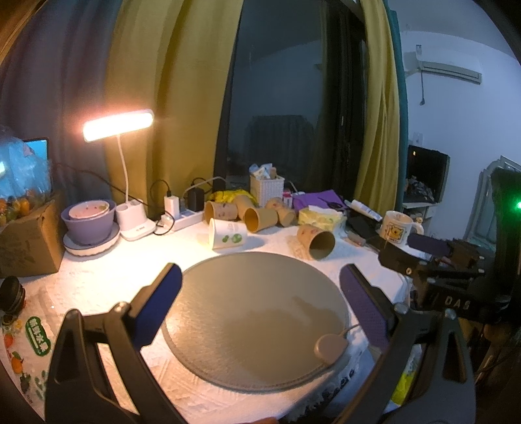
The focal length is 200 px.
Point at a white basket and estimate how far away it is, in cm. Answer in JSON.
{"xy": [263, 190], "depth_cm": 67.9}
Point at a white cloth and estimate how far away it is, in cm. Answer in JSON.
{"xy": [109, 274], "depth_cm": 31.0}
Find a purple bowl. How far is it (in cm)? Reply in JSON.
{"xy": [98, 227], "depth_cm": 35.8}
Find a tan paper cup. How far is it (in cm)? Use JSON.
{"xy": [310, 234], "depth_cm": 44.5}
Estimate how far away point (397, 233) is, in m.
0.485
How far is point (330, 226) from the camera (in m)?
0.528
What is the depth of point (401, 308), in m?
0.065
